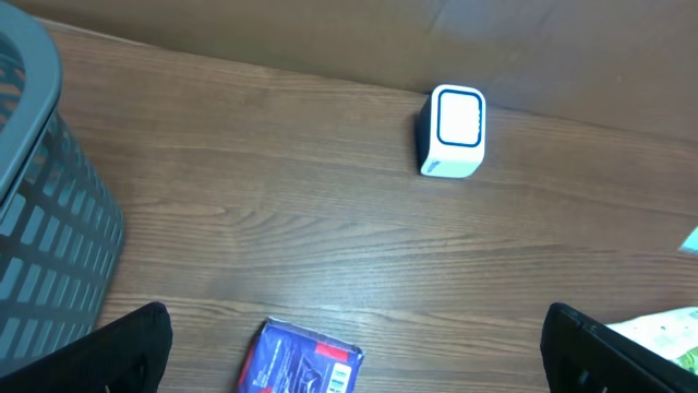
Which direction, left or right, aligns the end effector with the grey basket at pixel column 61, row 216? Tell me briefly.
Left!
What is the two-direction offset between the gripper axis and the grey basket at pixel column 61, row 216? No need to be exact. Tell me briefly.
Shift 236 mm left and 67 mm down.
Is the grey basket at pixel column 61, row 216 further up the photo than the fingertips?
Yes.
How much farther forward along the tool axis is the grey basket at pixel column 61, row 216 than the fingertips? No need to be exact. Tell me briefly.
Around 178 mm to go.
